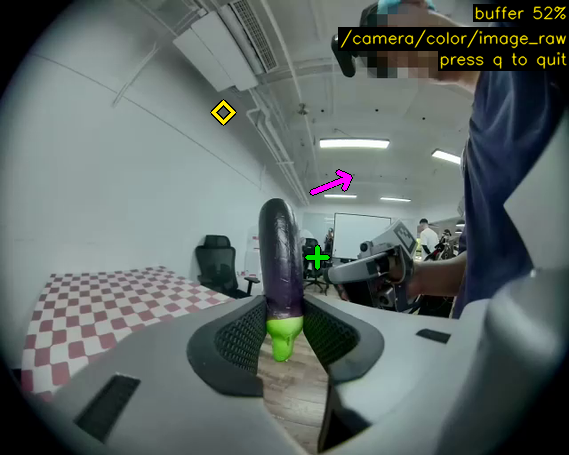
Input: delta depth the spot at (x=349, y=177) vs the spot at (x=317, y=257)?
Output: 6.3 ft
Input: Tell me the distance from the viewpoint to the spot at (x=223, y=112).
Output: 4.9 ft
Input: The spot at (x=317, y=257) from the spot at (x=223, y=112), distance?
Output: 9.9 ft
